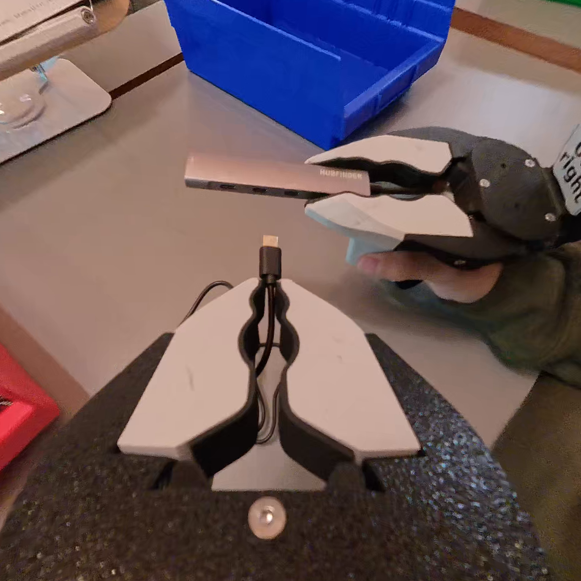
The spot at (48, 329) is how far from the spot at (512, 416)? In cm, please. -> Roughly 40 cm.
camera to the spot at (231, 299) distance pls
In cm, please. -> Roughly 11 cm from the viewpoint.
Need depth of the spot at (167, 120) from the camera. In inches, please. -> 16 in or so.
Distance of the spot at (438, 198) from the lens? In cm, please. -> About 18 cm.
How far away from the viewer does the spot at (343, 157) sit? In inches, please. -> The depth is 7 in.
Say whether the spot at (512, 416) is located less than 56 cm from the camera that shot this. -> Yes
